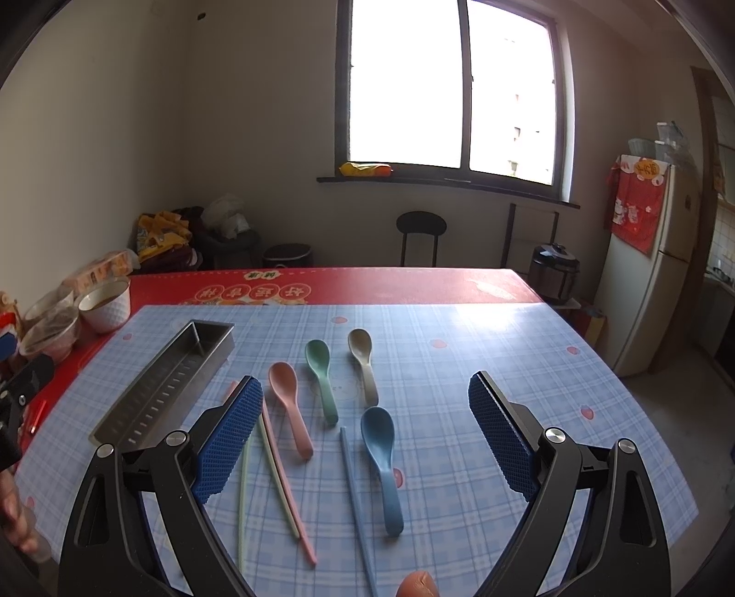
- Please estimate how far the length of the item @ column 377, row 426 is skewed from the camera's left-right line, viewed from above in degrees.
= 78
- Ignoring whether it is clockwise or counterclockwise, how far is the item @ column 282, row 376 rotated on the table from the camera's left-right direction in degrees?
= 71
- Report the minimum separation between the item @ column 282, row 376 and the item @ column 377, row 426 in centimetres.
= 5.6
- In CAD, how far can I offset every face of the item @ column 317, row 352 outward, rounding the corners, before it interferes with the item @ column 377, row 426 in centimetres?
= 3.2
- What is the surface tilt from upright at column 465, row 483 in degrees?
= 90
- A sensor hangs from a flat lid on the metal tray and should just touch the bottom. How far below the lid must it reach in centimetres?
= 3.9
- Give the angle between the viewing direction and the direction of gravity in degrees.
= 63
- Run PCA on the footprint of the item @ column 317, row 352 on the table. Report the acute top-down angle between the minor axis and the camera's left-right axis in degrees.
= 19
